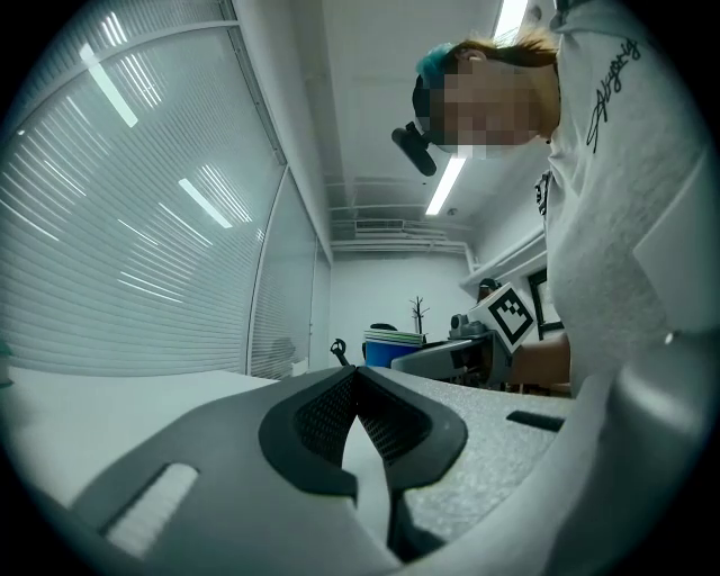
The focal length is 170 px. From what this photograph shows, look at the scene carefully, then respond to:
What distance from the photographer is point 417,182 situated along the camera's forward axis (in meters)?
2.587

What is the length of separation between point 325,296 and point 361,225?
1.430 m

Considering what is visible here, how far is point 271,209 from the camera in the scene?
1.023 m

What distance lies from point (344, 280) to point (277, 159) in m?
2.601

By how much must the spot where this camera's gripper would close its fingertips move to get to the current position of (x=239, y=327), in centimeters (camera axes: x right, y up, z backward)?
(-59.4, -17.6, -60.5)

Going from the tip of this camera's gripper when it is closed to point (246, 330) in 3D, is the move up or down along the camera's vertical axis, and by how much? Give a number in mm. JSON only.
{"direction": "down", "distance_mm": 201}

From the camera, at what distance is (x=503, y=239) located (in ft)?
8.163

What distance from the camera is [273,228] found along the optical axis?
1075 millimetres

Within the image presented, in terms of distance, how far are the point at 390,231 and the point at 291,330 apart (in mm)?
2608

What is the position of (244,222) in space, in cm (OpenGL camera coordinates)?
(-59.9, 31.1, -76.7)

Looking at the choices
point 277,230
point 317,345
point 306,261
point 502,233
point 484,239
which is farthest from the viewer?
point 484,239

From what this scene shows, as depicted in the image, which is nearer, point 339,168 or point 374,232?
point 339,168

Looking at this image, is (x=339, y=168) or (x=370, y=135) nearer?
(x=370, y=135)

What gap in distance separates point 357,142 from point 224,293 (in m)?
2.413

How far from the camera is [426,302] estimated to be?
10.840 feet

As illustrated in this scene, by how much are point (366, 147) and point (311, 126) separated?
0.801 metres

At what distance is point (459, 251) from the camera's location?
3439 millimetres

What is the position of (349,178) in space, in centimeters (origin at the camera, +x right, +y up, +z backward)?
(-15.6, 169.3, -253.4)

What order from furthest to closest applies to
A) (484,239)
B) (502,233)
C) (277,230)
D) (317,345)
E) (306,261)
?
(484,239)
(502,233)
(317,345)
(306,261)
(277,230)

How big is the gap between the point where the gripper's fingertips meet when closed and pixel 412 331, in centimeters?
328.2

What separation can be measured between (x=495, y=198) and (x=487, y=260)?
1.236 m

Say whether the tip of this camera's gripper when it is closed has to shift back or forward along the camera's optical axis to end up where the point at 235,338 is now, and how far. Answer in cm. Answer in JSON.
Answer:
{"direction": "forward", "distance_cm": 57.3}

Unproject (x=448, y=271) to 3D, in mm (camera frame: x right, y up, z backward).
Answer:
(2021, 216, -3567)

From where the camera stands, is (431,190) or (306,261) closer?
(306,261)

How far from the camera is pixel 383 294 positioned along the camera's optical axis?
3363 millimetres

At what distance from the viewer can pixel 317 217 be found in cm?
223.6

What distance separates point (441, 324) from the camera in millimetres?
3133
